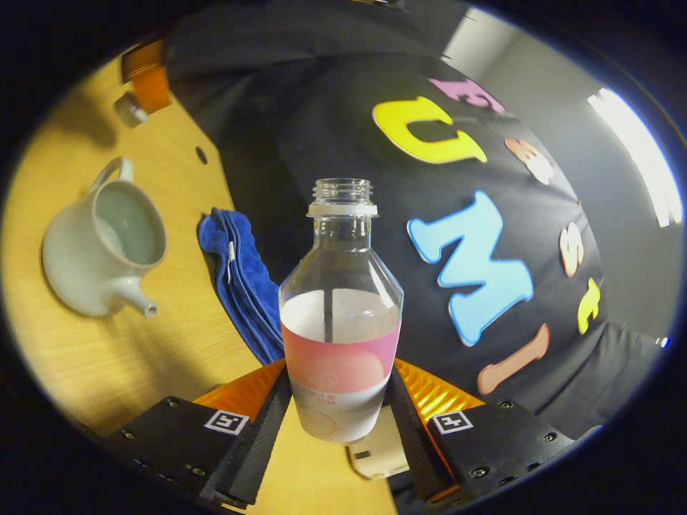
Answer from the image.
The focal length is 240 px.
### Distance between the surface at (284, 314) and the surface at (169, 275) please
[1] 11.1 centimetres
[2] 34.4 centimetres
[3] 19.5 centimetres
3

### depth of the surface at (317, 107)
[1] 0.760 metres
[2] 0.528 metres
2

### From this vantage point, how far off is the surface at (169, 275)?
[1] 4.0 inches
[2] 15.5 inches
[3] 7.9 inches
3

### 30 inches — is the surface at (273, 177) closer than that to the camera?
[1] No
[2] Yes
2

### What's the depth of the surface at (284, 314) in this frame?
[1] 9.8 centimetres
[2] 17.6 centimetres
1

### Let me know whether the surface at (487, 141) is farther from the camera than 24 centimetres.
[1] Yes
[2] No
1

